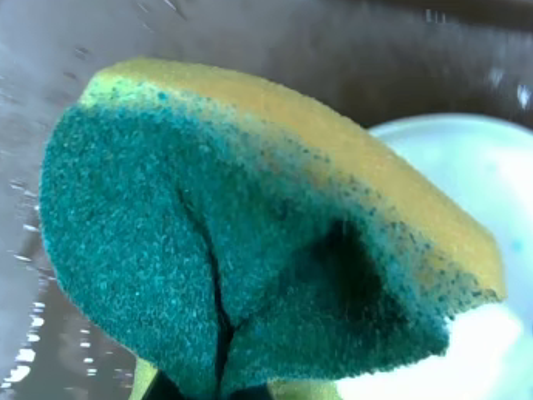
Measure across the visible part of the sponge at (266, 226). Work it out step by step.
Real span ≈ 4.9 cm
Endpoints: (154, 364), (351, 122)
Apparent span = sqrt((351 - 154)^2 + (364 - 122)^2) = 312 px
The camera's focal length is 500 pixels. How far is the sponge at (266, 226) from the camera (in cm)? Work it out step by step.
Depth = focal length * real span / apparent span = 500 * 4.9 / 312 = 7.9 cm
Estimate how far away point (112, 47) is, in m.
0.178
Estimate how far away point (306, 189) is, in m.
0.069
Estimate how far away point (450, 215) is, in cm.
7.4
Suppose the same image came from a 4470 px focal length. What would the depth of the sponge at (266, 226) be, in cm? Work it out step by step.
Depth = focal length * real span / apparent span = 4470 * 4.9 / 312 = 70.2 cm
